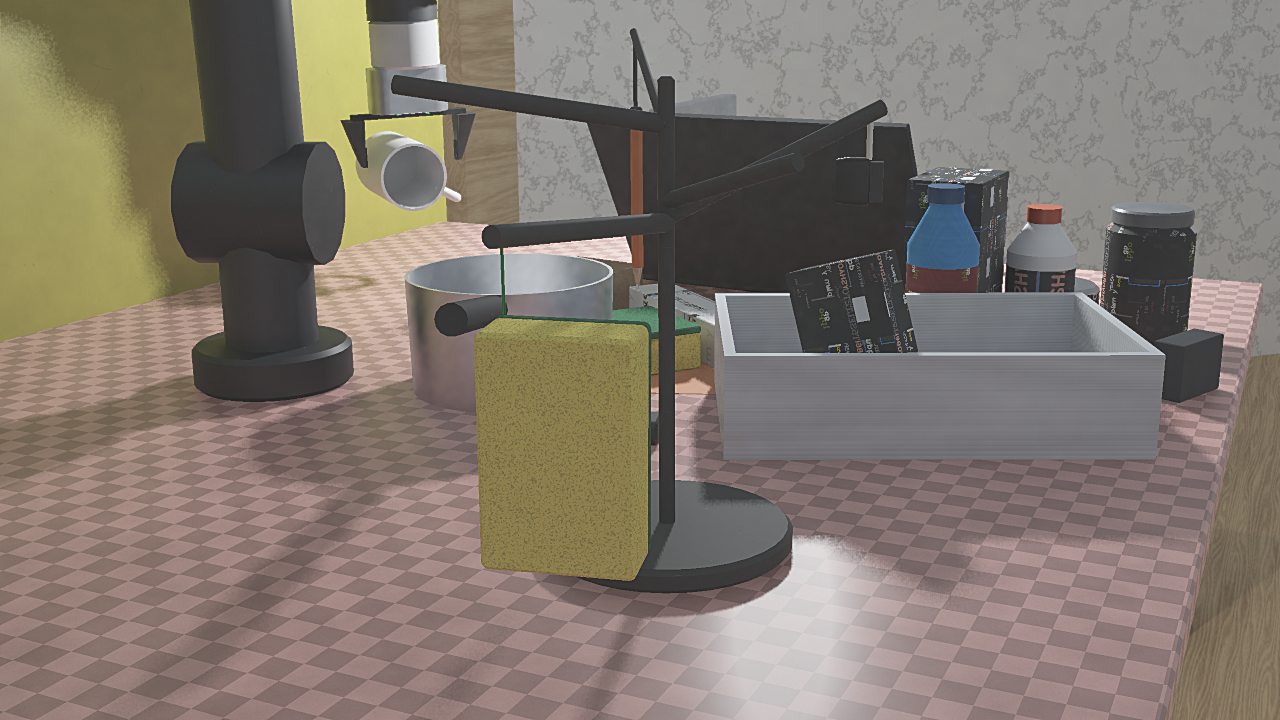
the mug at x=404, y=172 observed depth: 160 centimeters.
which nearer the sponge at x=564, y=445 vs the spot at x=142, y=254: The sponge at x=564, y=445.
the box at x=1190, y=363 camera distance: 110 centimeters.
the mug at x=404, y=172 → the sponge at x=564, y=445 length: 103 centimeters.
